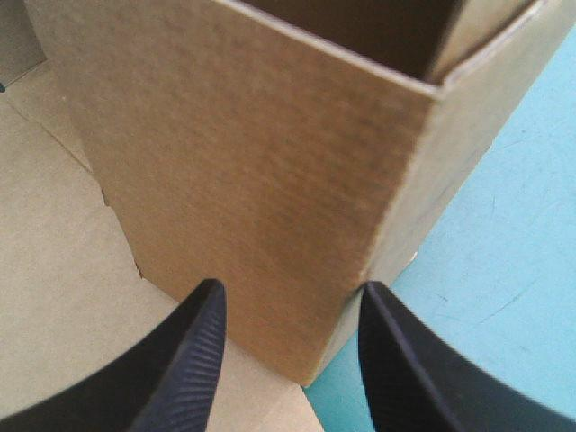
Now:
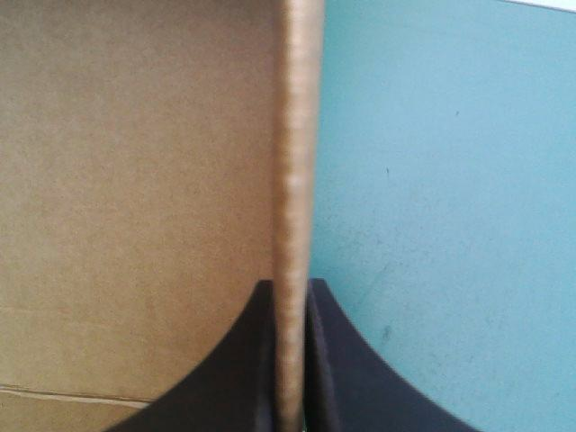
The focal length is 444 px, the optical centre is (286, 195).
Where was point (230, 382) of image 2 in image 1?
on the gripper
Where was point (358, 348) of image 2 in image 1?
on the gripper
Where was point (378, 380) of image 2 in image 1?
on the gripper
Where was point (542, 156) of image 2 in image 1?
out of view
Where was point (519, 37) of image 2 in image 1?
out of view
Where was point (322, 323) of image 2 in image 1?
on the gripper
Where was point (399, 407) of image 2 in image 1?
on the gripper
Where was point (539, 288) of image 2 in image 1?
out of view
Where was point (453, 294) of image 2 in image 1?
out of view
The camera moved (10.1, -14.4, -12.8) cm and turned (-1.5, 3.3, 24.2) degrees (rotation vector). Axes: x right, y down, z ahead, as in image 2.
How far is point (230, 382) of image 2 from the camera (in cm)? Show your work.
Same point in image 1: it moves with the camera, so can't triangulate
Depth by eye ≈ 7.2 cm
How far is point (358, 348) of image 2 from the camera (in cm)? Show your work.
Same point in image 1: it moves with the camera, so can't triangulate
Depth by eye ≈ 8.6 cm
